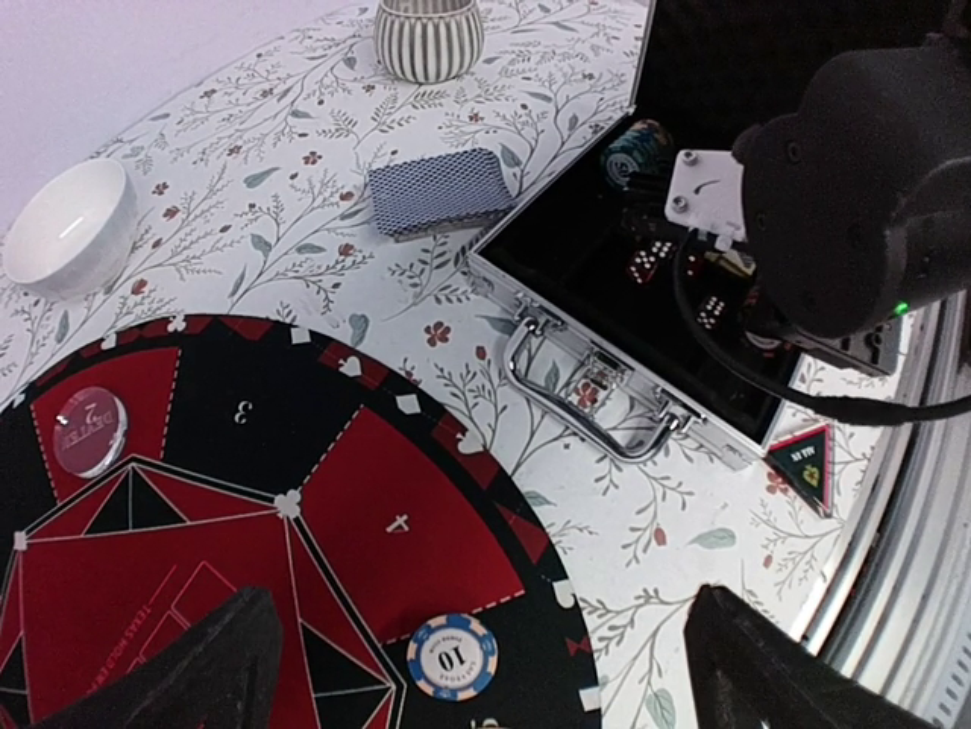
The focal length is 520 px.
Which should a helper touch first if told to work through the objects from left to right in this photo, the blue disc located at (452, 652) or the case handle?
The blue disc.

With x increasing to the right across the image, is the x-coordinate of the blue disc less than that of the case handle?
Yes.

